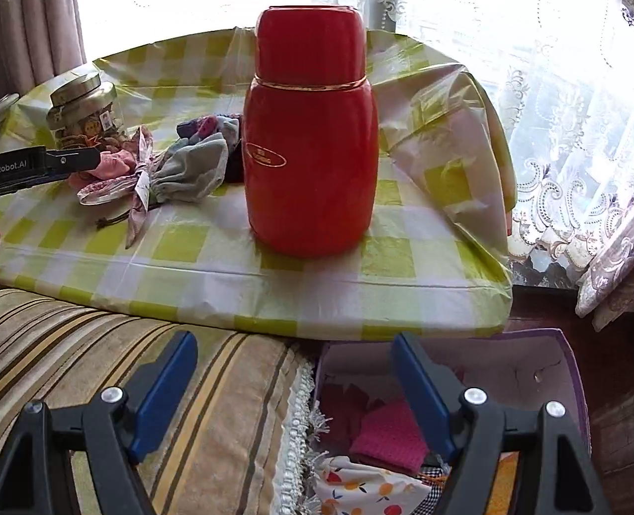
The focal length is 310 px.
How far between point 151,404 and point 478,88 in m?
0.45

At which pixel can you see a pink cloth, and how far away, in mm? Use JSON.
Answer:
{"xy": [390, 438], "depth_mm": 263}

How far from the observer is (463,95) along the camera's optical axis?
0.32 metres

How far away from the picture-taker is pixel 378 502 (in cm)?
21.5

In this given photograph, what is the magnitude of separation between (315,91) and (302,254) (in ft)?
0.52

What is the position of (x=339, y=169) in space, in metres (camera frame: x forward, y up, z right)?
(0.238, 0.070, 0.019)

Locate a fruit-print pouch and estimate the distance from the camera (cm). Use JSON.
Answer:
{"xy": [365, 497], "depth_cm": 21.4}

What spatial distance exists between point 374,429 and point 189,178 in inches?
14.29

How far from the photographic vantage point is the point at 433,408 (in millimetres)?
77

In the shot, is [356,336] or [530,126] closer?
[356,336]

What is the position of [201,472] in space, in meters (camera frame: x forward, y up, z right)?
(0.126, -0.116, -0.059)

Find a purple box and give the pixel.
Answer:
[574, 368]

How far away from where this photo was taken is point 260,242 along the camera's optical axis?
32.2 centimetres

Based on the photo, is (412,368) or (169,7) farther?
(169,7)

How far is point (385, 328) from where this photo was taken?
0.26 m

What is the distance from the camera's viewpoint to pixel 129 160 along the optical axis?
379 millimetres

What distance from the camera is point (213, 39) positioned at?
0.54 meters

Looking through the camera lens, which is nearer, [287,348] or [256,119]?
[256,119]

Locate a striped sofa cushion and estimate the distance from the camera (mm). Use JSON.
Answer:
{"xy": [79, 367], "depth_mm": 160}

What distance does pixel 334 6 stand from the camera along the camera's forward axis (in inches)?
6.73

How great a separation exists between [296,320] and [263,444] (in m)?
0.12
